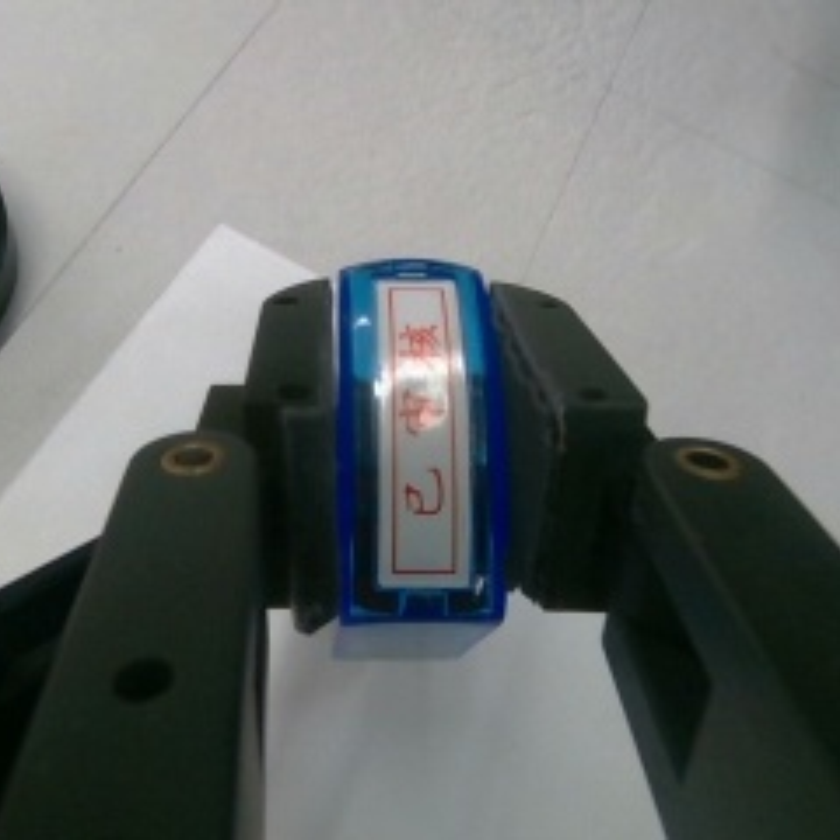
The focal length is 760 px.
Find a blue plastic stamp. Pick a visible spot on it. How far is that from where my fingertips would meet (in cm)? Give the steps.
Where the fingertips would meet: at (390, 387), depth ≈ 10.8 cm
Blue plastic stamp: at (421, 456), depth ≈ 8.9 cm
Forward = object depth - fingertip depth = 8.9 - 10.8 = -1.9 cm
Right of the fingertips ≈ 0.3 cm
Down from the fingertips ≈ 0.9 cm
Total distance = √(forward² + right² + down²) = √((-1.9)² + 0.3² + 0.9²) = 2.1 cm
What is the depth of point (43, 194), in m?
0.170
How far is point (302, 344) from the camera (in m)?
0.094
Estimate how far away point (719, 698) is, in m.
0.061
